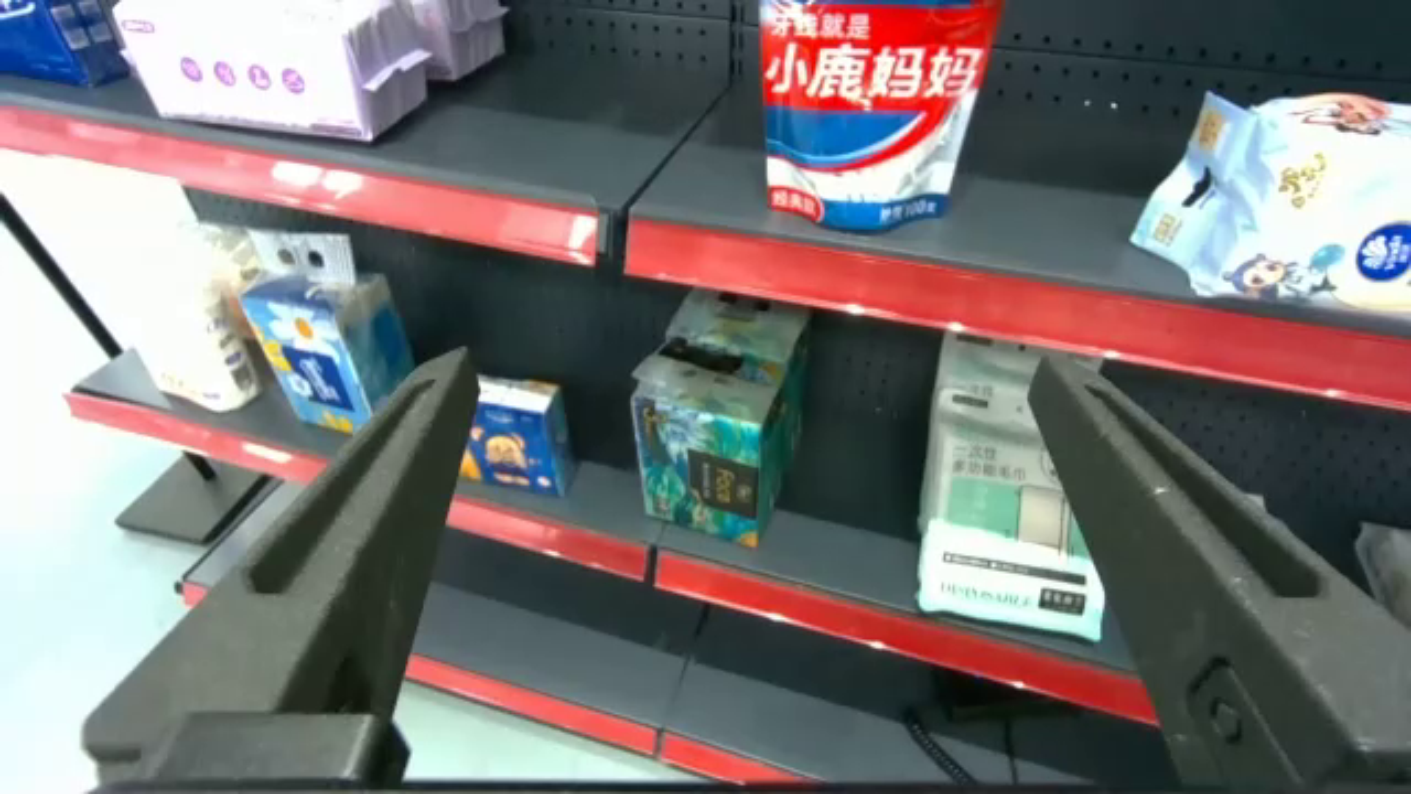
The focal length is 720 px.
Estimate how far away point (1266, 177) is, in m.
0.389
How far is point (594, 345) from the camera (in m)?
0.929
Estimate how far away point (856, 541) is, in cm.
76.9
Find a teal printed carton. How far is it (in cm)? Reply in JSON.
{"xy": [331, 334], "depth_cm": 74.6}
